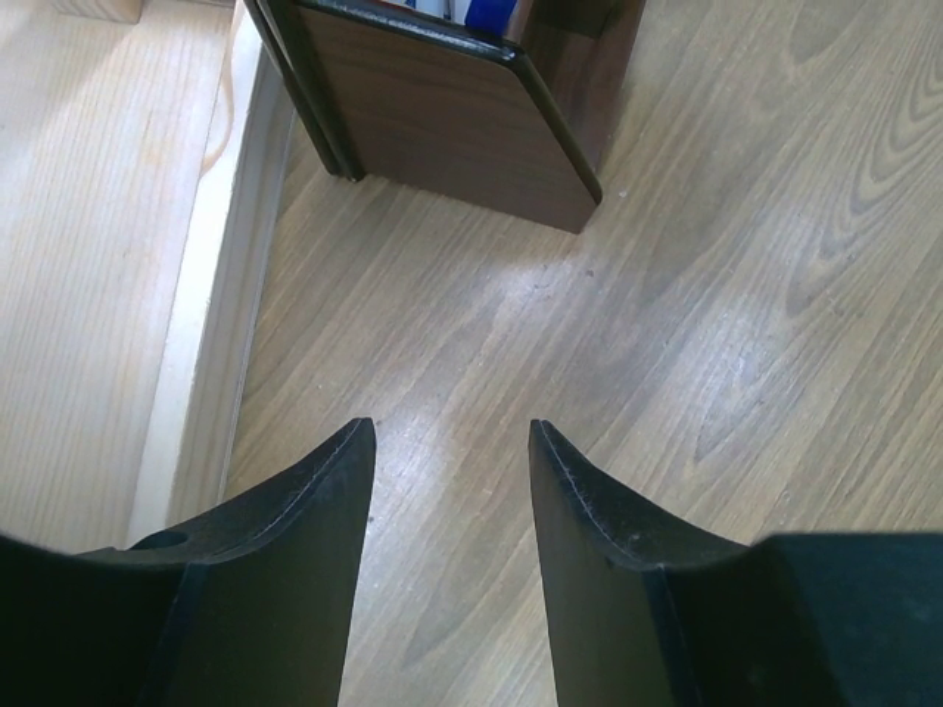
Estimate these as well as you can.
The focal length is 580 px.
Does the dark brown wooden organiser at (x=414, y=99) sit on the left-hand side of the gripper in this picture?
Yes

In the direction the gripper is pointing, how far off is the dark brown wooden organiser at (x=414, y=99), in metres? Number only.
0.129

